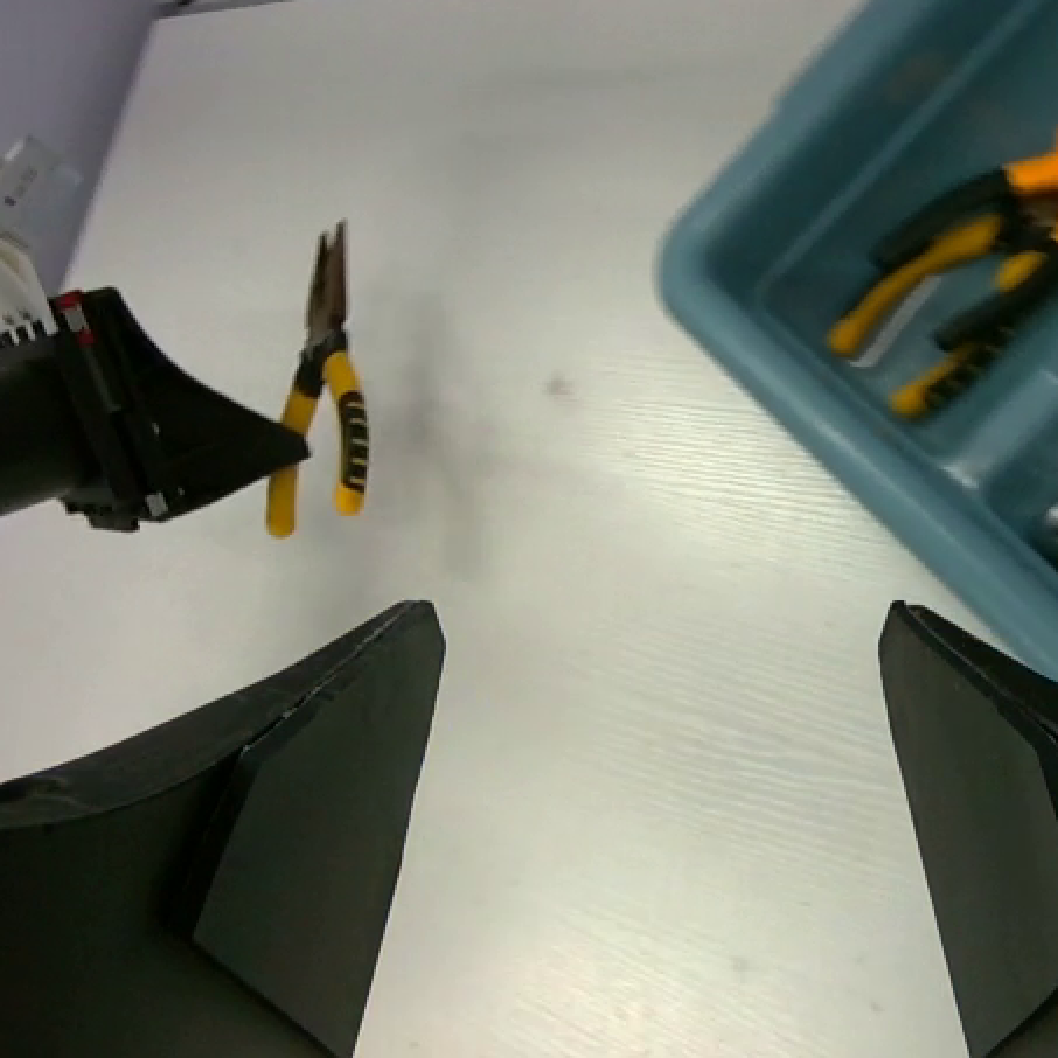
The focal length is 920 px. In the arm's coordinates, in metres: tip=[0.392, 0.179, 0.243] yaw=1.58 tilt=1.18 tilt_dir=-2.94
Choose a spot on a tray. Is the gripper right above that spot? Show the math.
Tray: at (736, 288)
Spot straight below the gripper: (930, 703)
Gap right in the image ≈ -0.044 m
Gap up in the image ≈ 0.150 m
Image right, in the arm's axes = (cos(yaw), sin(yaw)) = (cos(1.58), sin(1.58)) = (-0.009, 1.000)
Image up, in the arm's axes = (-sin(yaw), cos(yaw)) = (-1.000, -0.009)
Move = gap right * image right + gap up * image up = -0.044 * (-0.009, 1.000) + 0.150 * (-1.000, -0.009) = (-0.150, -0.045) m
New position = tip + move = (0.392, 0.179) + (-0.150, -0.045) = (0.242, 0.134) m
Distance to move = sqrt((-0.150)^2 + (-0.045)^2) = 0.157 m
Lined up (within 0.02 m)? 0.157 >= 0.02, so no
